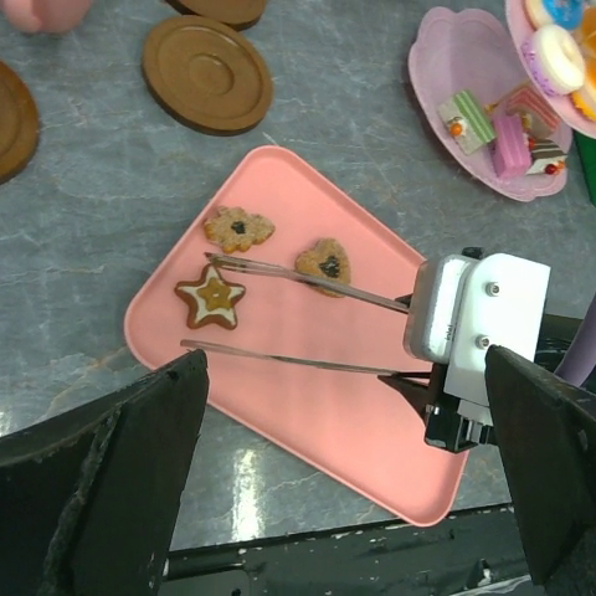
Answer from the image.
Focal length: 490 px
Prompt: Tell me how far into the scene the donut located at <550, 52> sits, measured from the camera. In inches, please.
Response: Around 17.9 in.

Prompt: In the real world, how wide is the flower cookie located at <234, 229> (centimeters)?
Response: Best guess: 3.9 cm.

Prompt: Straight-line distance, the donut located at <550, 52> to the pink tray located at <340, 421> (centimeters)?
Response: 39.0 cm or so.

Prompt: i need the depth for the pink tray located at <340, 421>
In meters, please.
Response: The camera is 0.397 m from the pink tray located at <340, 421>.

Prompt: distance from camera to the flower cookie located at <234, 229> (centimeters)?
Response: It's 38.5 cm away.

